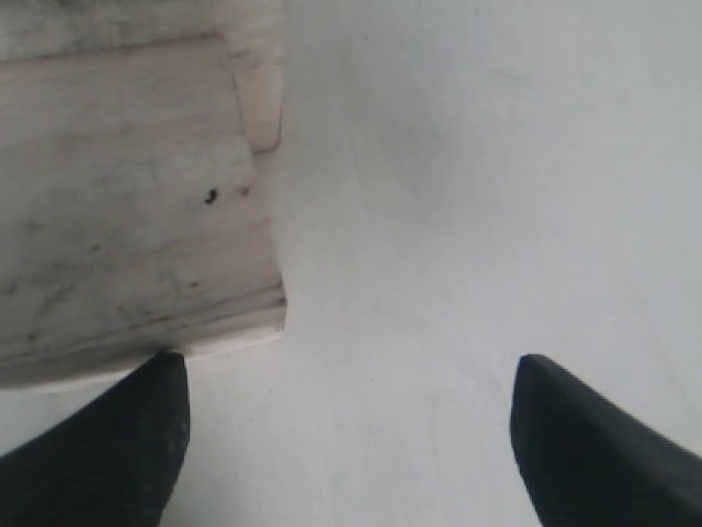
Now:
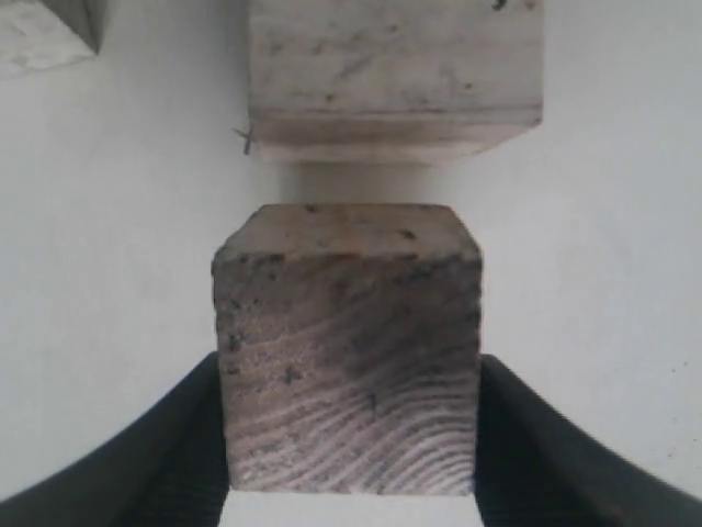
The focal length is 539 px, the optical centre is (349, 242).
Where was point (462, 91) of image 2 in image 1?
[188, 292]
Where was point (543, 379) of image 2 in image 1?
out of view
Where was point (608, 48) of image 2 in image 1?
[405, 192]
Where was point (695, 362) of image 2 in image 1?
hidden
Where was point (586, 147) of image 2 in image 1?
[412, 289]
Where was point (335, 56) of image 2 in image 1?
[32, 291]
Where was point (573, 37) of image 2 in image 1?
[368, 190]
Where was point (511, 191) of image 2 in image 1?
[349, 353]
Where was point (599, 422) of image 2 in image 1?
out of view
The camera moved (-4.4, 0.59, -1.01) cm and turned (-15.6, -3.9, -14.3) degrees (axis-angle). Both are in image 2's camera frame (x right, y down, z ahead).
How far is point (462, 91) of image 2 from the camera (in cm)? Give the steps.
In image 1: (188, 292)
Lens distortion: small
With the camera's turn undone = (188, 292) rotated by (15.6, 3.9, 14.3) degrees = (235, 109)
Parallax in x = 235 - 462 = -227 px
Pixels from centre = 235 - 349 = -114 px
Depth = (focal length * move right - pixels from centre * move ahead) / parallax = (539 * (-4.4) - (-114) * (-1.01)) / (-227) = (-2371.6 - 115.14) / (-227) = -2486.74 / (-227) = 11.0 cm
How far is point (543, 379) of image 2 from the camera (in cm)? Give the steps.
In image 1: out of view, so can't triangulate
Estimated depth ≈ 17.8 cm
